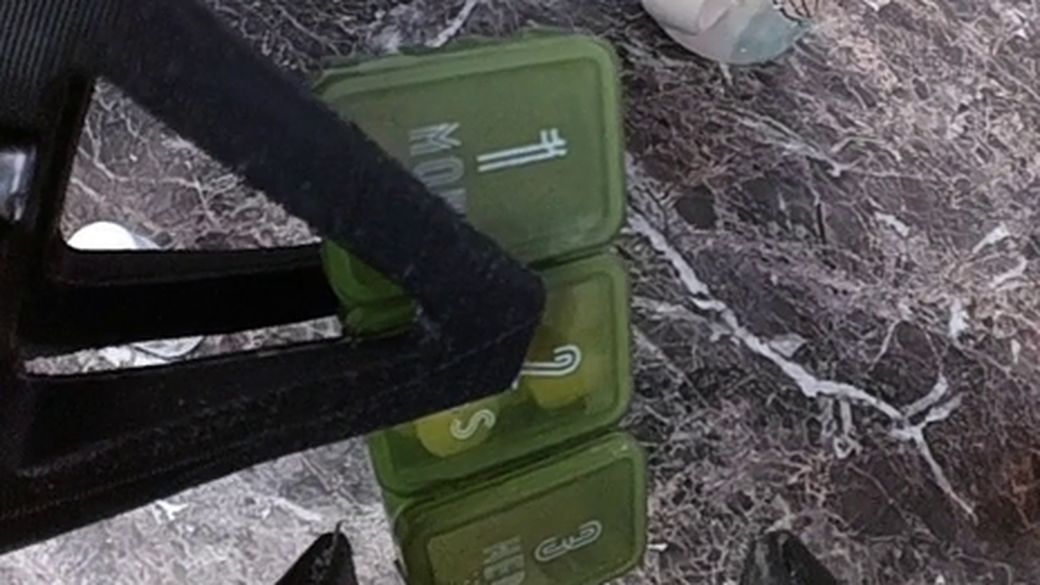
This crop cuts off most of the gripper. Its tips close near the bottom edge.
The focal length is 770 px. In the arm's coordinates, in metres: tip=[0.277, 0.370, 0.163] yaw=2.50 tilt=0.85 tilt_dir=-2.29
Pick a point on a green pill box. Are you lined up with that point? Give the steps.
Green pill box: pixel (496, 552)
Going straight down, the gripper lands at: (548, 564)
Gap right in the picture ≈ -0.008 m
Gap up in the picture ≈ 0.003 m
Picture right, in the arm's axes = (cos(yaw), sin(yaw)) = (cos(2.50), sin(2.50)) = (-0.801, 0.598)
Picture up, in the arm's axes = (-sin(yaw), cos(yaw)) = (-0.598, -0.801)
Move = gap right × picture right + gap up × picture up = -0.008 × (-0.801, 0.598) + 0.003 × (-0.598, -0.801) = (0.005, -0.007) m
Goal = tip + move = (0.277, 0.370) + (0.005, -0.007) = (0.282, 0.363) m
Length of the move = √(0.005² + (-0.007)²) = 0.009 m
Lined up (within 0.02 m)? 0.009 < 0.02, so yes
